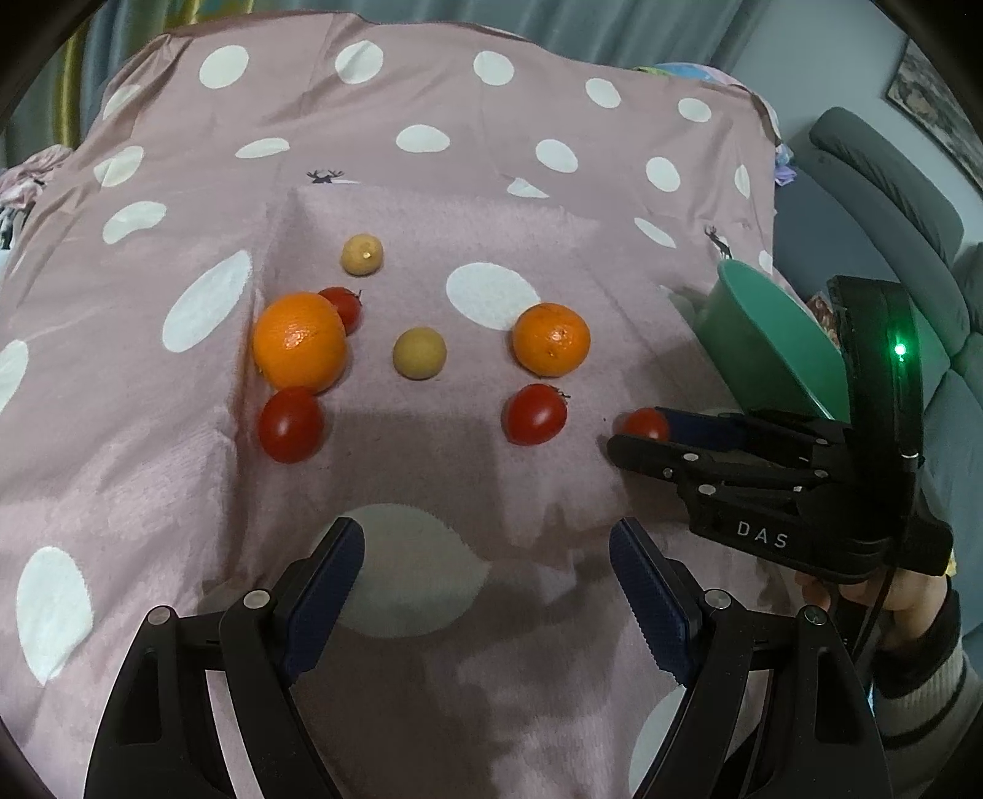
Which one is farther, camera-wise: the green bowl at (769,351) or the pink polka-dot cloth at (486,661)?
green bowl
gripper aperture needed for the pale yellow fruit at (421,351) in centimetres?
2.6
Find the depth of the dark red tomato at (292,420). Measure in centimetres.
13.3
